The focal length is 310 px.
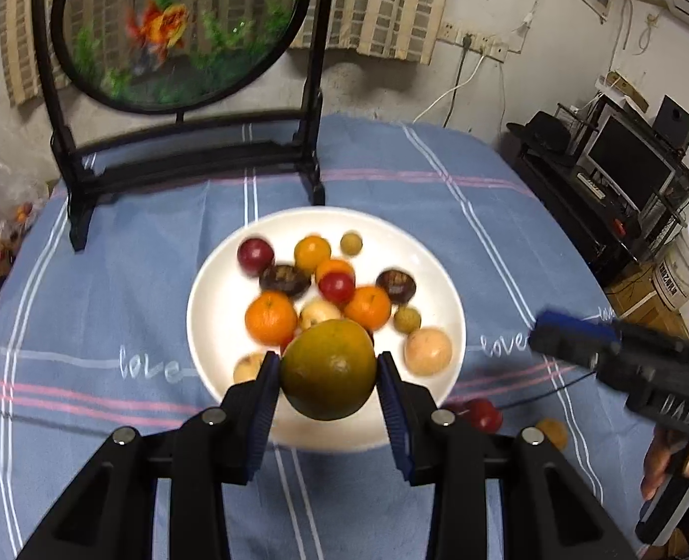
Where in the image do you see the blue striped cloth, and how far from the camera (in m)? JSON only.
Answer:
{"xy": [101, 313], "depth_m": 0.244}

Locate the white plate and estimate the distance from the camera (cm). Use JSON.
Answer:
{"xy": [226, 282], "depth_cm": 28.3}

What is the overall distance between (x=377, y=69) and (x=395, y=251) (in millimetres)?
871

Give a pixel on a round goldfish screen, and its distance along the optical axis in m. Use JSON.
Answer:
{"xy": [177, 37], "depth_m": 0.218}

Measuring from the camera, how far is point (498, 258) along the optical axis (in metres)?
0.381

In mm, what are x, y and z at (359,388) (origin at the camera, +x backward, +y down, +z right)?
(-109, 40, 6)

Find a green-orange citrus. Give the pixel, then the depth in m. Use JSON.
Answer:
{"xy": [330, 370], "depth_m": 0.105}

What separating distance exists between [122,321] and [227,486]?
186mm

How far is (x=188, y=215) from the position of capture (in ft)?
1.129

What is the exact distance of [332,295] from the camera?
0.258 metres

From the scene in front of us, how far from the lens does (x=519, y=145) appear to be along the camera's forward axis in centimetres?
118.3

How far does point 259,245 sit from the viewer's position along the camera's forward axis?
0.285m

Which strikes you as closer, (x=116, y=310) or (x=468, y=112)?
(x=116, y=310)

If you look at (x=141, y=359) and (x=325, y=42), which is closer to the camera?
(x=141, y=359)

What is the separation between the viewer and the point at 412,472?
2.48 inches

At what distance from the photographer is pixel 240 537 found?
161 millimetres

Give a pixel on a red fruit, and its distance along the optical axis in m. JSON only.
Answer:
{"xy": [485, 413], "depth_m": 0.228}

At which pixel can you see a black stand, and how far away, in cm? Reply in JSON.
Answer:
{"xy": [192, 167], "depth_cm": 35.7}

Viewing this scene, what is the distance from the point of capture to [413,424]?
0.075 m

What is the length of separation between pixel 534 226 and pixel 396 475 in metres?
0.436

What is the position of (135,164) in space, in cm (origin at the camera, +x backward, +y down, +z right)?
(-32.0, -15.5, -27.6)

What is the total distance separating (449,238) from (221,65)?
35.6 cm

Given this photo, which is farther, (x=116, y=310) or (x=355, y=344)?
(x=116, y=310)
